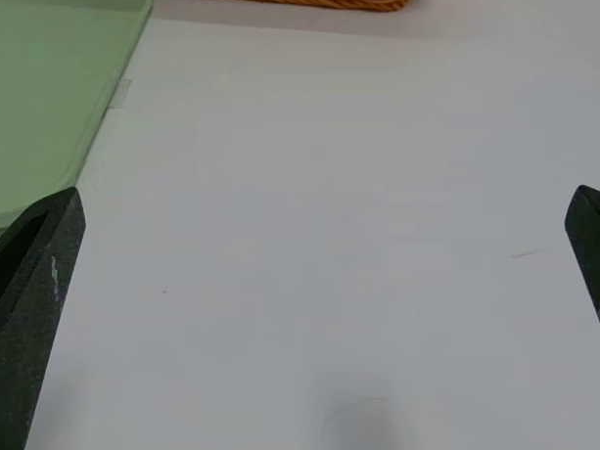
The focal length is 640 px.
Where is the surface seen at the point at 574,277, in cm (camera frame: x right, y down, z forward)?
(11.5, 2.2, 27.2)

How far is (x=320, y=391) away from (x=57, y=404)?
87 mm

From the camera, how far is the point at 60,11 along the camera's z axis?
402 millimetres

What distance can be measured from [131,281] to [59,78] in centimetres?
15.6

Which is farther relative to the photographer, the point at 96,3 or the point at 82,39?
the point at 96,3

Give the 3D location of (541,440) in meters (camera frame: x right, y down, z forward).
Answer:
(0.079, 0.071, 0.211)

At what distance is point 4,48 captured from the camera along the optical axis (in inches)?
14.23

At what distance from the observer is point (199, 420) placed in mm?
203

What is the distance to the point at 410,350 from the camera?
0.23 m

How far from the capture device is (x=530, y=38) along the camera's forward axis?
448 mm

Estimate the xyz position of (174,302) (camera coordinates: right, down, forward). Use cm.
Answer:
(-4.8, 3.0, 23.9)

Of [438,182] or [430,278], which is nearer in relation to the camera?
[430,278]

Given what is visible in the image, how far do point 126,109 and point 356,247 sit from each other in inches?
5.87

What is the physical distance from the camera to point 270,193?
29.3cm

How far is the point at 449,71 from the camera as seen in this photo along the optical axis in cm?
39.8

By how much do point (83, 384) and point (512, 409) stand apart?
14.5 centimetres

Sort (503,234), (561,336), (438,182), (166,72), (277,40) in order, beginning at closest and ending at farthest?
(561,336) → (503,234) → (438,182) → (166,72) → (277,40)

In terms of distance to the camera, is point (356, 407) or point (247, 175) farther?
point (247, 175)

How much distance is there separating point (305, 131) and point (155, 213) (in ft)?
0.32

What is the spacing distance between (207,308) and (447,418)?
9.4 centimetres

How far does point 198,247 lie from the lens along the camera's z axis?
0.26 metres

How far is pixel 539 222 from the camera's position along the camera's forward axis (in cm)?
29.7

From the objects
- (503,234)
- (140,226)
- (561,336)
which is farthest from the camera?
(503,234)
